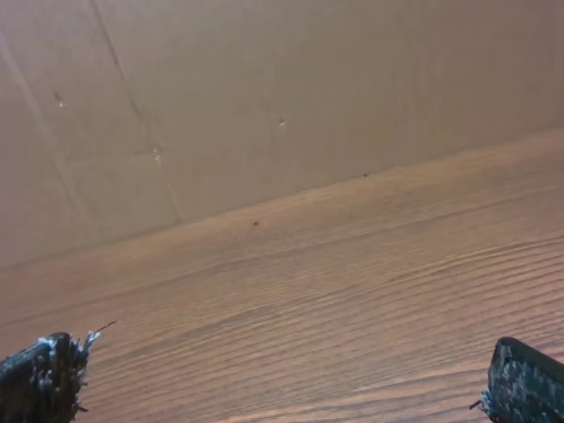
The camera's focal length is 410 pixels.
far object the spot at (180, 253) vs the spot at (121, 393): the spot at (180, 253)
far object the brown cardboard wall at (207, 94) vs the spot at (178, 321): the brown cardboard wall at (207, 94)
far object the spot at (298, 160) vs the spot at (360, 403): the spot at (298, 160)
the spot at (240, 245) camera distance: 0.541m
